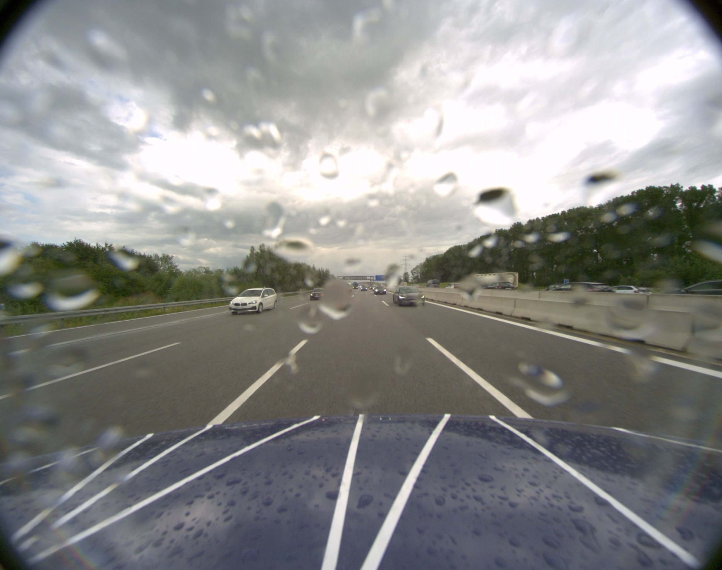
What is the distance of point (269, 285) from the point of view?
4699 cm

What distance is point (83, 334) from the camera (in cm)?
1031

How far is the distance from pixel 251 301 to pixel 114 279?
128 feet

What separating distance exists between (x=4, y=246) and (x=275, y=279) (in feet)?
174

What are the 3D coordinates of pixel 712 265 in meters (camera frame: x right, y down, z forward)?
(65.56, -4.27, 47.51)

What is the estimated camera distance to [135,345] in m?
7.98

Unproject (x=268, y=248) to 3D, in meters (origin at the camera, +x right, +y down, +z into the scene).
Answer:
(-18.23, -7.61, 49.30)

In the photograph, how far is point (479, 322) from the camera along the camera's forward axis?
408 inches

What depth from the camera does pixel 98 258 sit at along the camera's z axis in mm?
45361

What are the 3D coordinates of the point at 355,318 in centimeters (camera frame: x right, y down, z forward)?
(-34, 154, 1270)

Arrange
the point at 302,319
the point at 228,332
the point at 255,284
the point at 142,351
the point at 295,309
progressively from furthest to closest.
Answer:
the point at 255,284 > the point at 295,309 > the point at 302,319 > the point at 228,332 > the point at 142,351

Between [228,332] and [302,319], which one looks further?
[302,319]

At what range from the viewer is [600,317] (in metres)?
7.11

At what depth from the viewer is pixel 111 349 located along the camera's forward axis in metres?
7.48

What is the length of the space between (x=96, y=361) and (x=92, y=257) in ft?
184

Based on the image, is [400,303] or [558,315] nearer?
[558,315]

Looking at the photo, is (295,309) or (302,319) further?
(295,309)

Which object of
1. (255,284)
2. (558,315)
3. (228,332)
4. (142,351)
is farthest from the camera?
(255,284)

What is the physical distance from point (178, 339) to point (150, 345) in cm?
85

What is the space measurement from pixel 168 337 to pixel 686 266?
253 feet

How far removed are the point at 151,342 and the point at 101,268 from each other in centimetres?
4754

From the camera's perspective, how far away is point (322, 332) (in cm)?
920

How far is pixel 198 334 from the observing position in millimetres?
9583
